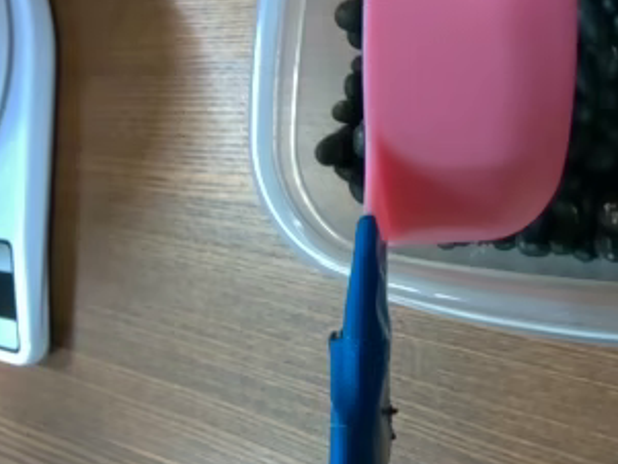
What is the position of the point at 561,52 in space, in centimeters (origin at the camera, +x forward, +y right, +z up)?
(10.8, 4.1, 2.9)

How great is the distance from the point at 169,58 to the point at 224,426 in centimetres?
16.1

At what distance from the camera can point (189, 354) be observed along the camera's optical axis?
292 mm

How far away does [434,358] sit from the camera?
9.01 inches

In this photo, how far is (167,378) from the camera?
0.30 meters

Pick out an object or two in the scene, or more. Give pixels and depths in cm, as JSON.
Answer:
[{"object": "pink scoop", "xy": [465, 79], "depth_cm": 10.6}]

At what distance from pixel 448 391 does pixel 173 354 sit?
0.13 meters

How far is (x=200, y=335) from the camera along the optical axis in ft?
0.95

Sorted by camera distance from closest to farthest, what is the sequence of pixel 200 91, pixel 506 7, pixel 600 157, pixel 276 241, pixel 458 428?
pixel 506 7, pixel 600 157, pixel 458 428, pixel 276 241, pixel 200 91

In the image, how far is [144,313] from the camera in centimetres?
30.8

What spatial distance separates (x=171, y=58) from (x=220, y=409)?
154 mm

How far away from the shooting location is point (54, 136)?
1.128 ft

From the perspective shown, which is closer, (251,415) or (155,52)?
(251,415)

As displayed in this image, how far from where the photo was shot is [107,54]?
12.77 inches

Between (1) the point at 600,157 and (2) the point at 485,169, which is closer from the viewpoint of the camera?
(2) the point at 485,169

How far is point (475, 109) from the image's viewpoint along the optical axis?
0.349 ft

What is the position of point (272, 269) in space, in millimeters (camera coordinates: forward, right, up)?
(269, -14, -15)

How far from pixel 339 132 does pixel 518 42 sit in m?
0.07
